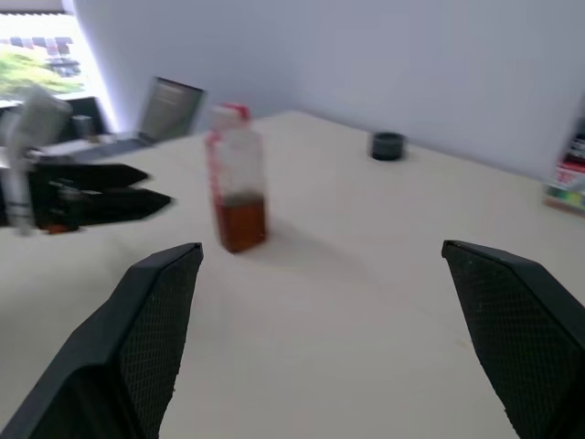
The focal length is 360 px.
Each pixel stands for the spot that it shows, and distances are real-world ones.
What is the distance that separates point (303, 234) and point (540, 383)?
0.391 m

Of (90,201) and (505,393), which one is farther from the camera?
(90,201)

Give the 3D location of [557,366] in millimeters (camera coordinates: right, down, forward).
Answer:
(45, 24, 60)

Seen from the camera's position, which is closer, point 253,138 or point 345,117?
point 253,138

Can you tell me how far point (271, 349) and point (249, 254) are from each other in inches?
5.54

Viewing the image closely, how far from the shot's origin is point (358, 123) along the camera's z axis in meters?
0.819

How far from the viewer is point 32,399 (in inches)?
2.03

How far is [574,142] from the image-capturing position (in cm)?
48.6

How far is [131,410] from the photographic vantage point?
5.9 cm

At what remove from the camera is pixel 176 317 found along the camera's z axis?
8.1 centimetres

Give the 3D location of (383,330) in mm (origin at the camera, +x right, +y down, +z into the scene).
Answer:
(85, 96, 318)

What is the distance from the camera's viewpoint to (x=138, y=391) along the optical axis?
6.1 cm

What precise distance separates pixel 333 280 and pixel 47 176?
10.96 inches

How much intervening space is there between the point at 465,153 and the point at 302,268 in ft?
1.471

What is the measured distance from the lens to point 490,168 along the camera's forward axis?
620mm

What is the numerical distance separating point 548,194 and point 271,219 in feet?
1.270

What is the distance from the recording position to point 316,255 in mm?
417

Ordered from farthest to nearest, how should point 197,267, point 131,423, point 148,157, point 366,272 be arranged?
point 148,157 → point 366,272 → point 197,267 → point 131,423

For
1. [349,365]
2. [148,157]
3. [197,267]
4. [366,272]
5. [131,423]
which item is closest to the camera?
[131,423]

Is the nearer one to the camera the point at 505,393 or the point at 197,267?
the point at 505,393

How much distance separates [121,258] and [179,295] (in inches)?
14.74

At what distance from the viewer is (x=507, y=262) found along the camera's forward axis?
0.075m

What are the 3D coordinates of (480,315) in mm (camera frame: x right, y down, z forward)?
(45, 22, 84)
